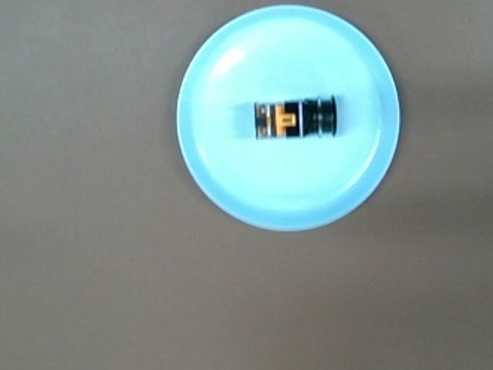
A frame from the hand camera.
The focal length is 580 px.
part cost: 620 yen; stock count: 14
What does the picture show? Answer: A small black cylindrical object with orange and clear parts lies on a light blue round plate on a plain brownish-grey surface.
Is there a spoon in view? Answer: No, there isn't.
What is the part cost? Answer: The part cost is 620 yen.
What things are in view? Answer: A plate, a small cylindrical part, a plain surface.
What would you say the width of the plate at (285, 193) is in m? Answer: It's about 0.187 meters across.
